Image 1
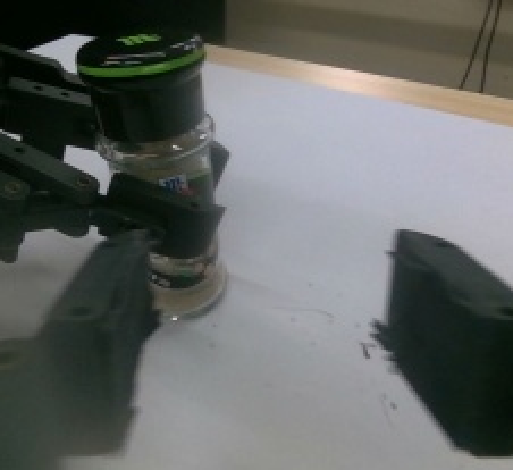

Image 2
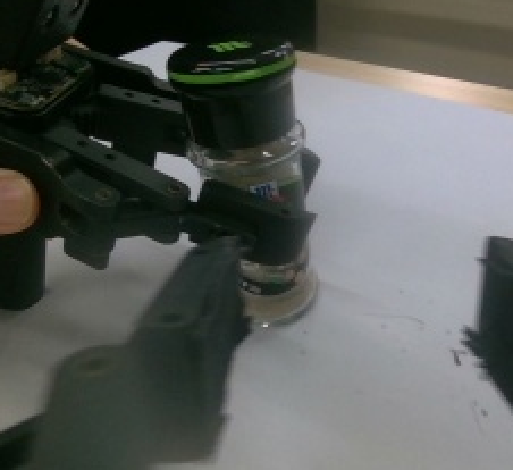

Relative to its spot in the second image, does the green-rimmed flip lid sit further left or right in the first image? Left
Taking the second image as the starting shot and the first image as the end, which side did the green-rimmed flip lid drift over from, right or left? Right
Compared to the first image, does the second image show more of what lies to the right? No
